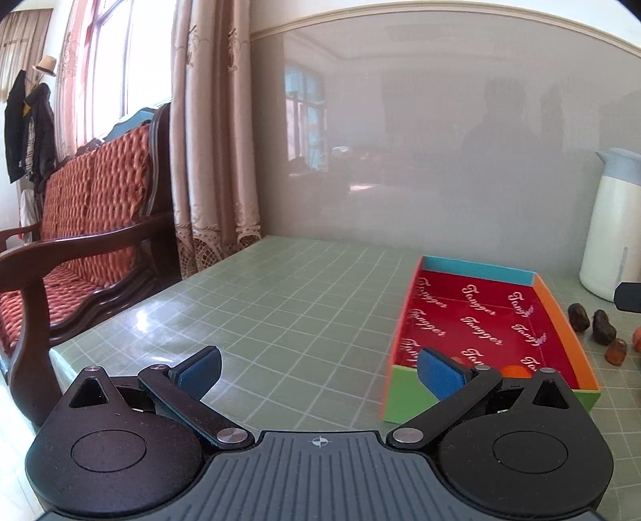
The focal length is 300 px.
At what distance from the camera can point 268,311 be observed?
366 millimetres

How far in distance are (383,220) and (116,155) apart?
0.861m

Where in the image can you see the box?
[481,269]

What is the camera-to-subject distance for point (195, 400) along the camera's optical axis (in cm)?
7.4

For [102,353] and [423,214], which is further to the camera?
[423,214]

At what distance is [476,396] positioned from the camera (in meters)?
0.074

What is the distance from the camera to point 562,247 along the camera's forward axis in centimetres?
45.6

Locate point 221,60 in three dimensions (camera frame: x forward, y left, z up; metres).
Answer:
(0.542, 0.233, 0.509)

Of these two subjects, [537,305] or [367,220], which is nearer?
[537,305]

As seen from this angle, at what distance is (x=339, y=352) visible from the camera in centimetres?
29.0

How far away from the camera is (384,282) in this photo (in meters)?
0.442

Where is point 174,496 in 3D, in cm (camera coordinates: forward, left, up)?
(3.8, 2.6, -4.0)

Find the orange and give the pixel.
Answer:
(515, 371)

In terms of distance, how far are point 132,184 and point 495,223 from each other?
917 mm

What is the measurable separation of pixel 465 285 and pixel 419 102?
380 millimetres

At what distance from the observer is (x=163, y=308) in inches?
14.39

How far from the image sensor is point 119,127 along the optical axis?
31.58 inches

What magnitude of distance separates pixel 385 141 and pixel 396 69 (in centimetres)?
16.3

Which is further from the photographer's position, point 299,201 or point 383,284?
point 299,201
